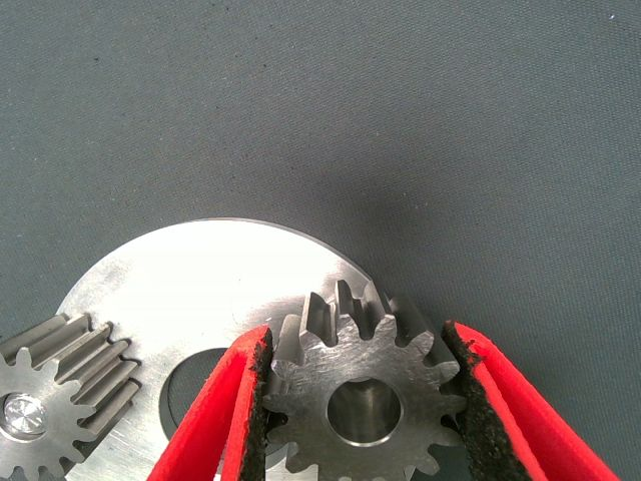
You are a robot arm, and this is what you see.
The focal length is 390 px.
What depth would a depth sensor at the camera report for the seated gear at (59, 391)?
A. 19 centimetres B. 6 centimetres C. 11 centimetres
C
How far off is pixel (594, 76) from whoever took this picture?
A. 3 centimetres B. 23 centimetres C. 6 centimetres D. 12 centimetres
D
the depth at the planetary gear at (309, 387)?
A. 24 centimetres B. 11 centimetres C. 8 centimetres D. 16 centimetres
C
